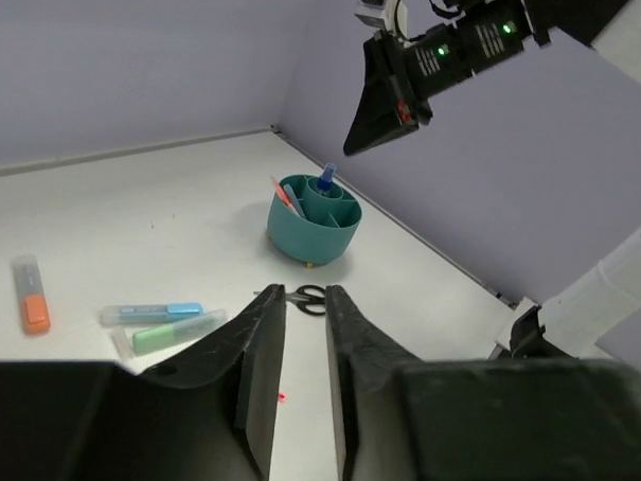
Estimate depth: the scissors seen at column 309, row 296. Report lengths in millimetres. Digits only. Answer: 638
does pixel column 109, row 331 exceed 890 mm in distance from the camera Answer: no
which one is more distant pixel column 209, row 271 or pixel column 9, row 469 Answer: pixel column 209, row 271
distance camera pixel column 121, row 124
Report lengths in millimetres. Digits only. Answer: 770
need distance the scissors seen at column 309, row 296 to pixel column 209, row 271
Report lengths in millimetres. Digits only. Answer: 155
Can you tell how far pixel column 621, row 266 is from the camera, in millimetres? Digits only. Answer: 442
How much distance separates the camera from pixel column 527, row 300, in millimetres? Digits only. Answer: 833
